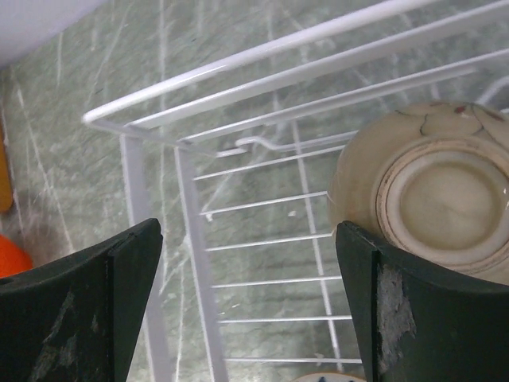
the dish rack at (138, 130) L/R of the fingertips = left
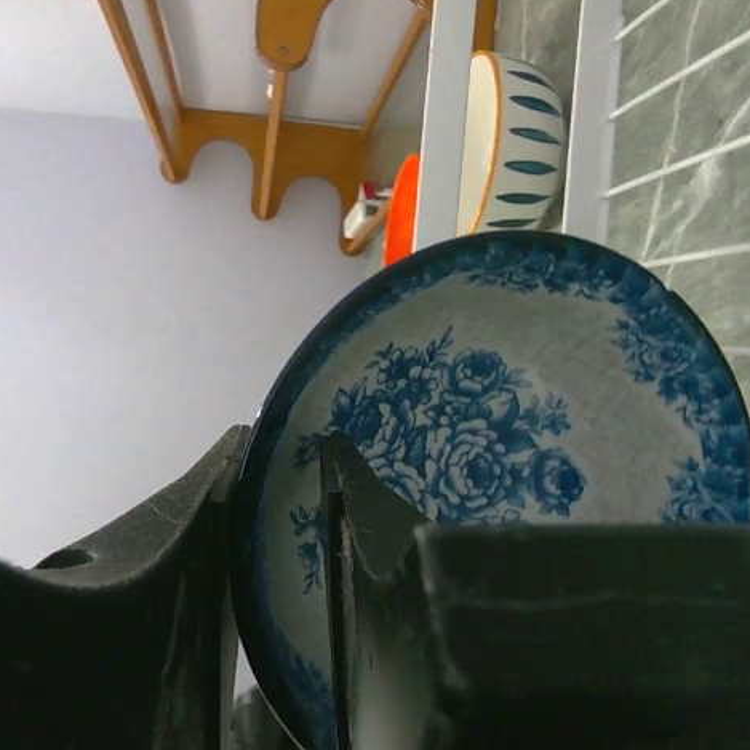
the white bowl at (514, 154) L/R of the fingertips = right
